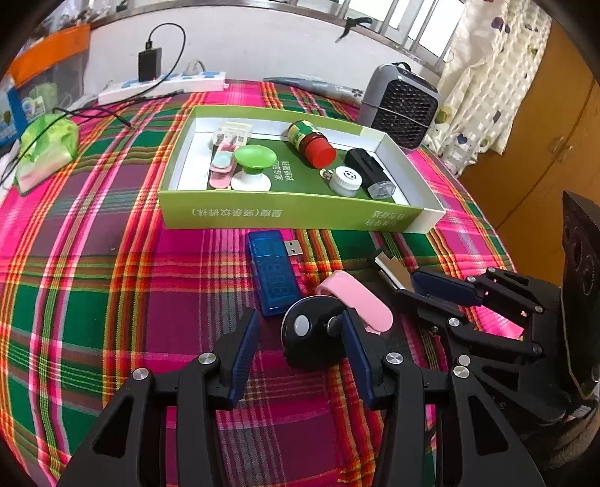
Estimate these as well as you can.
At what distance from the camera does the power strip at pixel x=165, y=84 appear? About 266 mm.
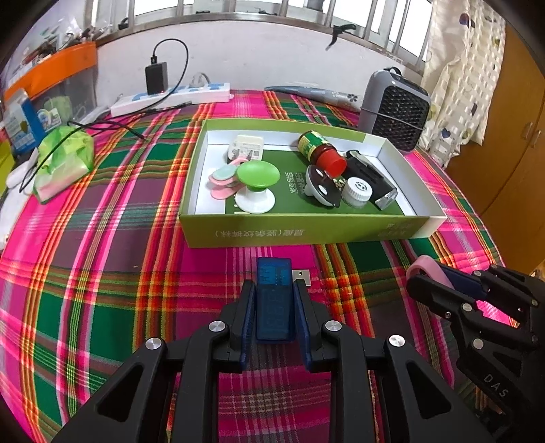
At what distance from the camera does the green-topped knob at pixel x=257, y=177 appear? About 151 mm.
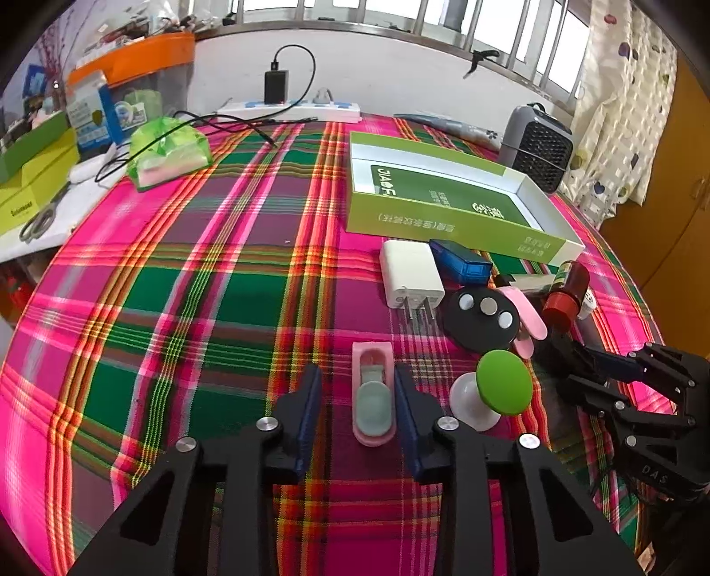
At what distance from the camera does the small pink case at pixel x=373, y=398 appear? About 108 mm.
